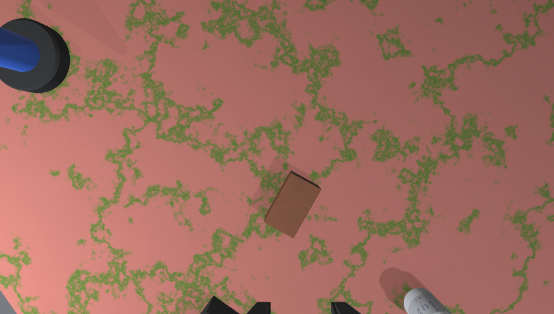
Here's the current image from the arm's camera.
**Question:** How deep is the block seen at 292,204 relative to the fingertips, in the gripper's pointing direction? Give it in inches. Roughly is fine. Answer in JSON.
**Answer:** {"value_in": 8}

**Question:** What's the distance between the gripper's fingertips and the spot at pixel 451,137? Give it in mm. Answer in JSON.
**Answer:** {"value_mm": 328}

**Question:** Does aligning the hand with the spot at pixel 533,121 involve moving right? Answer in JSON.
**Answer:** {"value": true}

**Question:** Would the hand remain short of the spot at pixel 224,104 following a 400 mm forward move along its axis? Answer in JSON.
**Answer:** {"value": false}

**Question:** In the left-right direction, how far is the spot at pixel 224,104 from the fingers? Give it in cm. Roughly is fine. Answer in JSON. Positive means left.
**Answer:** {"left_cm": 8}

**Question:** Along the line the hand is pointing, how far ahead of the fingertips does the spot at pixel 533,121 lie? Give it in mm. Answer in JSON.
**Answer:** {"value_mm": 231}

